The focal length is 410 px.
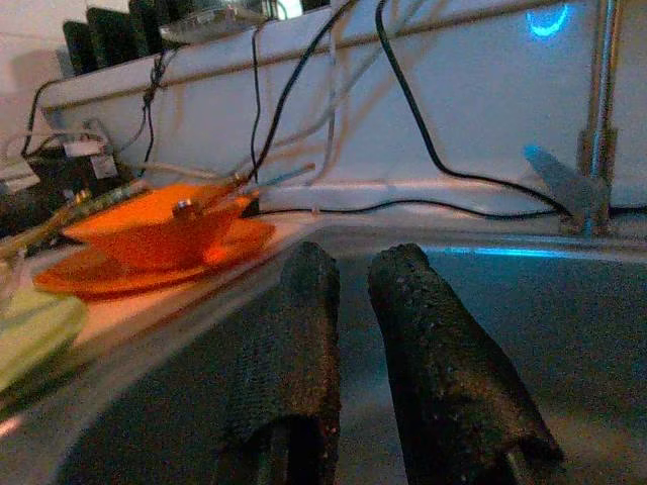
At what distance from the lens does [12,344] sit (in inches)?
9.83

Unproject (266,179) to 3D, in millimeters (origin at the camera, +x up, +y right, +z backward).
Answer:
(80, -76, -549)

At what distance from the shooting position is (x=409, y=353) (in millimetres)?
68

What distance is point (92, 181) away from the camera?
642 mm

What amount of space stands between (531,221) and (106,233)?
0.38 meters

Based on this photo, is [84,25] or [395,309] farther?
[84,25]

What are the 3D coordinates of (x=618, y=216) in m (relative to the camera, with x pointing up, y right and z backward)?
(0.020, 0.264, -0.360)

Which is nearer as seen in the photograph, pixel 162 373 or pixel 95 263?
pixel 162 373

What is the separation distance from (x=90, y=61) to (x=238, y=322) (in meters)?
0.68

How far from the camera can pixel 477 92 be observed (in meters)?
0.39

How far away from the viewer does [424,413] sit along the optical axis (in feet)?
0.20

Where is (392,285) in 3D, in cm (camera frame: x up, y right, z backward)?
(-1.0, 1.5, -8.6)

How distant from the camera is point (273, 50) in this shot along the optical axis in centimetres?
47.7

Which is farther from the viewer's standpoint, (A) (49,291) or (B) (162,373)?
(A) (49,291)

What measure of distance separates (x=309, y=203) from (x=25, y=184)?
17.94 inches

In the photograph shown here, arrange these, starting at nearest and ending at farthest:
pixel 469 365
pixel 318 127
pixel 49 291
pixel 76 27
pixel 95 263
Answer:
1. pixel 469 365
2. pixel 49 291
3. pixel 95 263
4. pixel 318 127
5. pixel 76 27

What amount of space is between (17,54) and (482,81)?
2.624 feet

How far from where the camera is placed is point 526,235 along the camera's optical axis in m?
0.35

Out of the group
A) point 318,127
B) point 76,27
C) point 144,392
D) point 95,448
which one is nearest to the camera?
point 95,448

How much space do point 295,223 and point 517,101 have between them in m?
0.26

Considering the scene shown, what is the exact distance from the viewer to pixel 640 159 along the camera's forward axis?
350mm

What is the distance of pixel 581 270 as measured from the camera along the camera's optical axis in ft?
1.04

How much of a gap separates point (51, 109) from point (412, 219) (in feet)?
2.38
